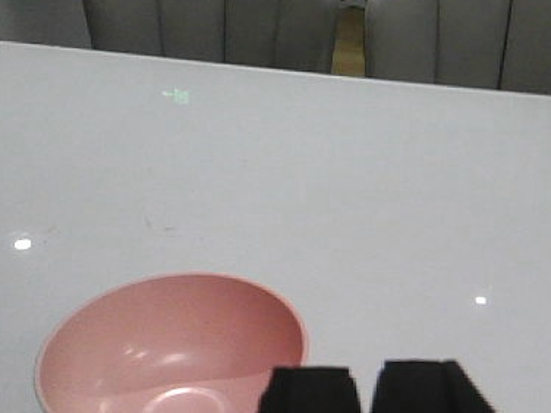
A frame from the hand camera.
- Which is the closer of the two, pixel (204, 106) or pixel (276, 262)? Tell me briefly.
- Pixel (276, 262), by the look of it.
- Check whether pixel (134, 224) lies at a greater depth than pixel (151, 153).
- no
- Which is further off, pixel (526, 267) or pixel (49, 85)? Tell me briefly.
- That would be pixel (49, 85).
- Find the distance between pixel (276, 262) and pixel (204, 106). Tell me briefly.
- ~323 millimetres
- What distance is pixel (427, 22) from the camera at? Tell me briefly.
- It's roughly 1234 millimetres from the lens.
